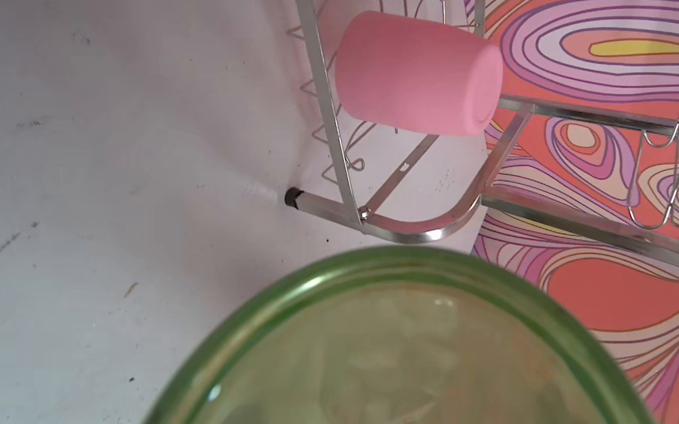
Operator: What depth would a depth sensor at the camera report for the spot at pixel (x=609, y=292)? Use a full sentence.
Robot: The camera is separated from the spot at pixel (x=609, y=292) by 75.8 centimeters.
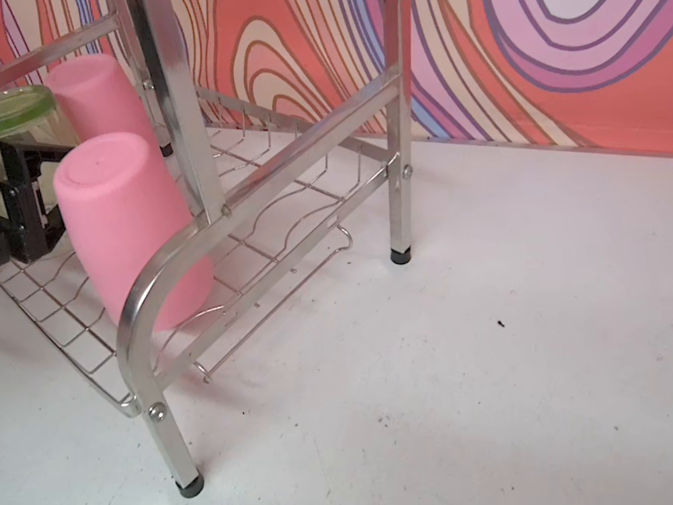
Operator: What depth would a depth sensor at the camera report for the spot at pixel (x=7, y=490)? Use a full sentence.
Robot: The camera is separated from the spot at pixel (x=7, y=490) by 31.7 centimeters.
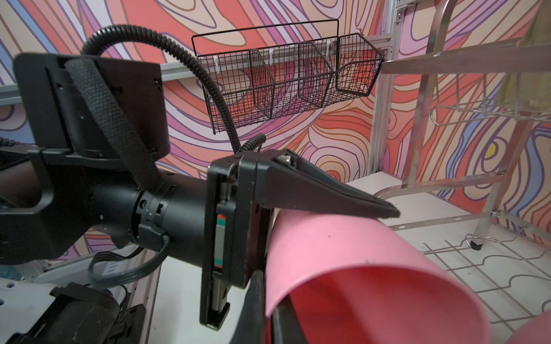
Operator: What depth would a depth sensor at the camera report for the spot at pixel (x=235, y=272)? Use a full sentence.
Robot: The camera is separated from the spot at pixel (x=235, y=272) by 10.3 centimeters.
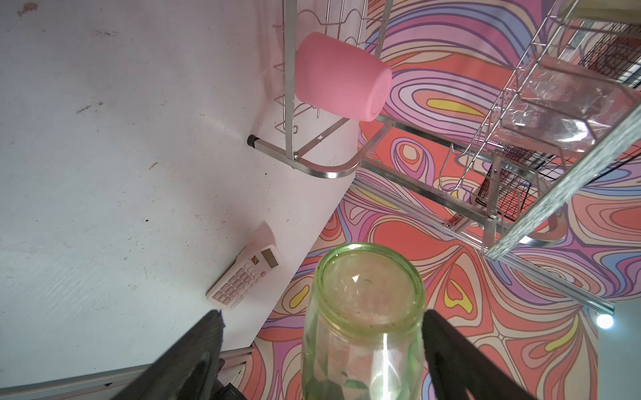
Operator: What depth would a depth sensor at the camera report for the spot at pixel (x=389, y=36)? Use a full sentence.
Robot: The camera is separated from the spot at pixel (x=389, y=36) by 52.2 centimeters.
